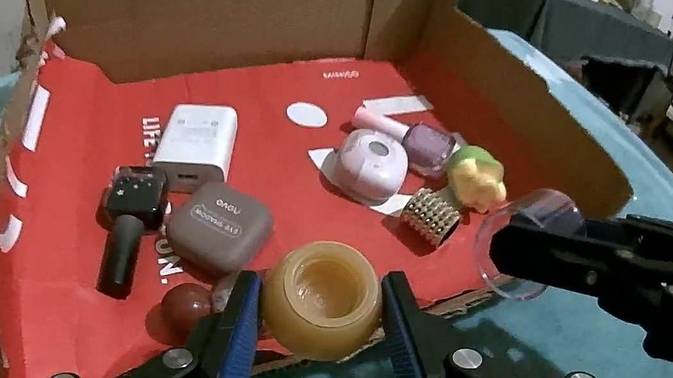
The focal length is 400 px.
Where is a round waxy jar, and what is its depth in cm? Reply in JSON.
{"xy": [324, 309], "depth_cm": 10.7}
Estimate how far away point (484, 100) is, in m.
0.318
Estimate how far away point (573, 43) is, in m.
0.967
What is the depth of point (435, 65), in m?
0.365
